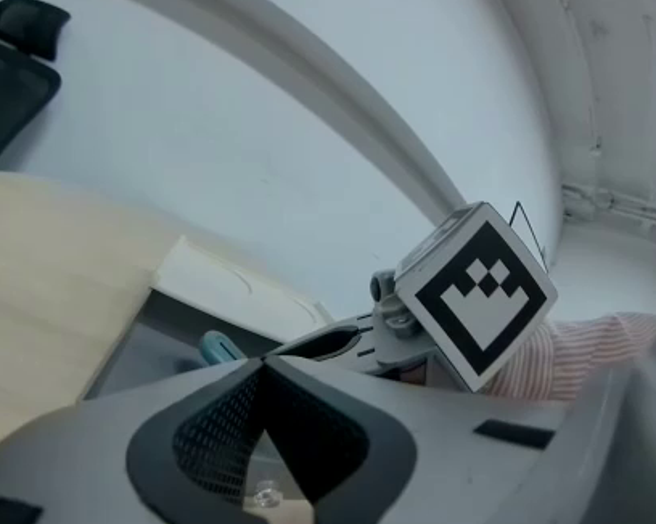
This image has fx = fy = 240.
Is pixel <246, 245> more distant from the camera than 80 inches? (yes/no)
No.
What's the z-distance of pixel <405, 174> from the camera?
Approx. 44.3 inches.
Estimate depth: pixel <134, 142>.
Approx. 21.3 inches.
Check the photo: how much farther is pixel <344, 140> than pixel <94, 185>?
Approx. 15.4 inches.
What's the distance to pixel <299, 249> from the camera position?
Approx. 38.8 inches.
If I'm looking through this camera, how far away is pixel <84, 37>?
Approx. 12.2 inches.
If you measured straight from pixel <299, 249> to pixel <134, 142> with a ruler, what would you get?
Approx. 28.7 inches.
